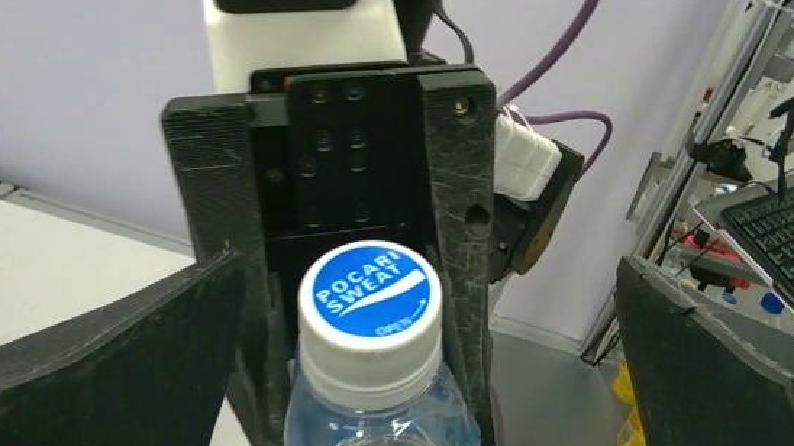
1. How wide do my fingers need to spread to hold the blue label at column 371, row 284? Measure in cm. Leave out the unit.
2.4
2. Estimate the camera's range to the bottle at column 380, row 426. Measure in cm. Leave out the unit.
13.2
